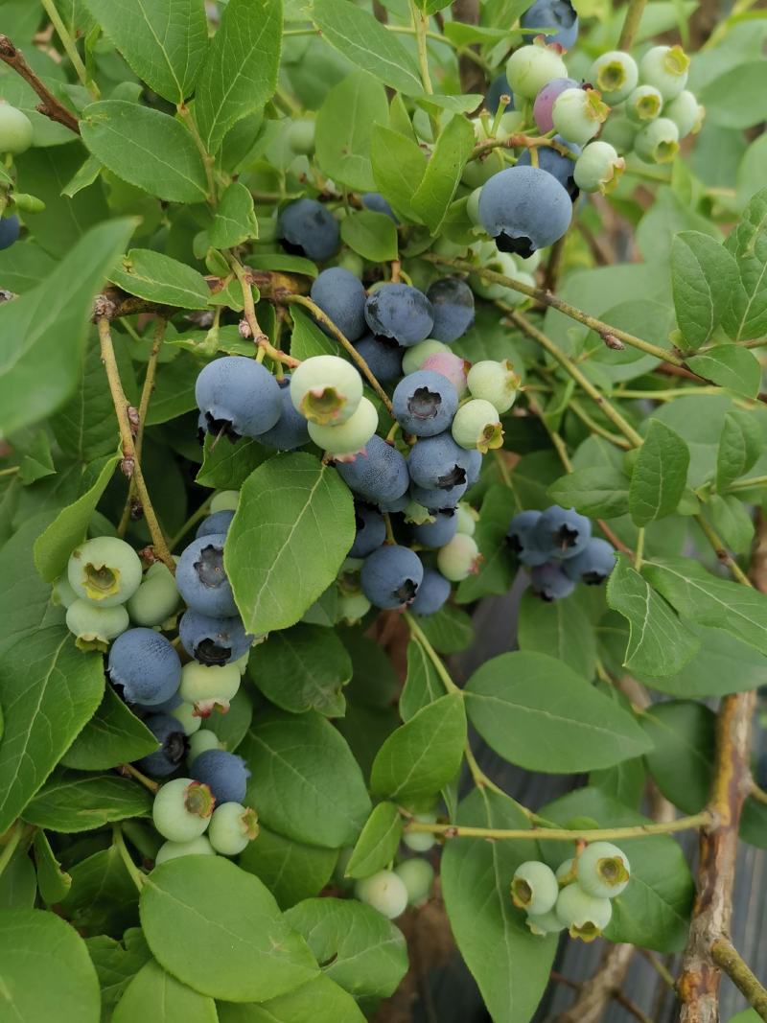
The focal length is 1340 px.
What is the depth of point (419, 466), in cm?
23.5
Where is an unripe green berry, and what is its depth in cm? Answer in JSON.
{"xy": [104, 570], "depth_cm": 23.1}
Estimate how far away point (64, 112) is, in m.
0.262
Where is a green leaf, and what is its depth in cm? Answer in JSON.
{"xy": [547, 716], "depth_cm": 28.6}
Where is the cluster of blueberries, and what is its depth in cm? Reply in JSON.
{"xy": [571, 891], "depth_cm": 26.9}
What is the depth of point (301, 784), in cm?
26.9
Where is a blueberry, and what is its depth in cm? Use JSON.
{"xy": [524, 210], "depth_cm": 23.5}
